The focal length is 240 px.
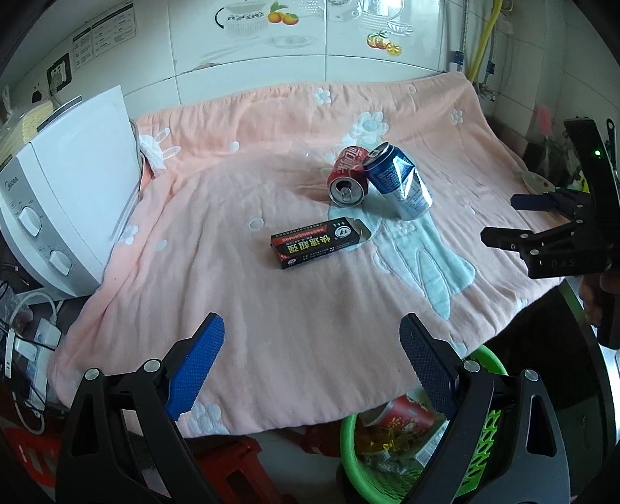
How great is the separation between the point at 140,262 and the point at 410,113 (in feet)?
2.12

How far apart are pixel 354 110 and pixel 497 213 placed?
38.4cm

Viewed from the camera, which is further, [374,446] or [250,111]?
[250,111]

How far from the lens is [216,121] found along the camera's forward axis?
41.7cm

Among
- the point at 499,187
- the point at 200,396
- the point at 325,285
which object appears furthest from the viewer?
the point at 499,187

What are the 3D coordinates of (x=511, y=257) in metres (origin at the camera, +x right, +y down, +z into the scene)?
(0.335, 0.011, 0.296)

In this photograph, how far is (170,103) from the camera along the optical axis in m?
0.38

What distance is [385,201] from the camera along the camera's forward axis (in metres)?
0.38

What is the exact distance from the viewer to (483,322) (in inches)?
8.78

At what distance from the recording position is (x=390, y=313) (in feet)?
0.82

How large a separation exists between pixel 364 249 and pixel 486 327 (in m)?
0.19

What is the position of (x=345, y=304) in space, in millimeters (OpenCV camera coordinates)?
(39, 57, 258)

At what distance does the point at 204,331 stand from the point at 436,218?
0.38 metres

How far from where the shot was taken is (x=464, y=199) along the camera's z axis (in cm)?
40.0

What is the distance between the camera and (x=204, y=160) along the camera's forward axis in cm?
46.5

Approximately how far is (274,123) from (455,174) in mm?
424

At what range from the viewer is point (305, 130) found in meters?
0.48

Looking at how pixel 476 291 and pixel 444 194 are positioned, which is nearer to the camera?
pixel 476 291

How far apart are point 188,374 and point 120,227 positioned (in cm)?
34.7

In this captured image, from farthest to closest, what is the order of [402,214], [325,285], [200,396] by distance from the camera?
1. [402,214]
2. [325,285]
3. [200,396]

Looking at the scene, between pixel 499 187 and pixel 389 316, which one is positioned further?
pixel 499 187

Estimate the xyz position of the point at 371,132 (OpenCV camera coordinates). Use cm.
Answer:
(15.2, -29.8, 53.2)

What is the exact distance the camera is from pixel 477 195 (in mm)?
412
